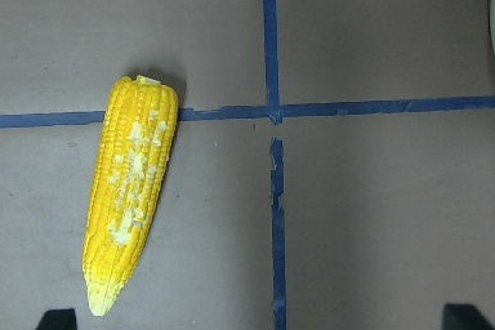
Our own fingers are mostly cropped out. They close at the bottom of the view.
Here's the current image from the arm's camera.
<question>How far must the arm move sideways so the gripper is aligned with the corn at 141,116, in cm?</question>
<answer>That's 6.1 cm to the left.</answer>
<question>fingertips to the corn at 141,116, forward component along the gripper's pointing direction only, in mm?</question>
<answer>The corn at 141,116 is 258 mm ahead.</answer>
